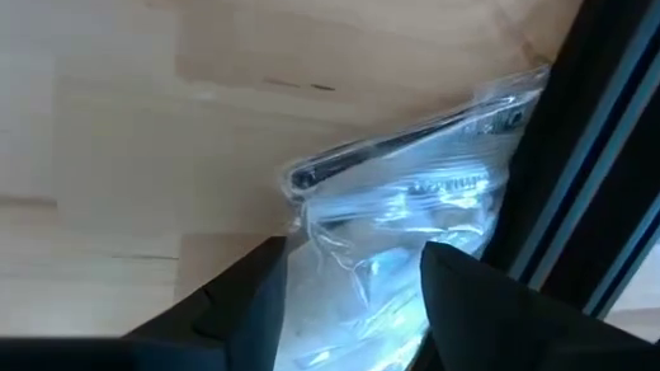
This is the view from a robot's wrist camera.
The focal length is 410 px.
The depth of the spot at (43, 92) is 0.087 m.
Weighing the spot at (53, 226) against the spot at (517, 26) for camera distance, the nearer is the spot at (53, 226).
Measured point to point, the spot at (581, 234) and the black frame rail @ (620, 118) are 0.057 m apart.
Relative to the camera, the spot at (465, 289) sits at a depth of 0.081 m.
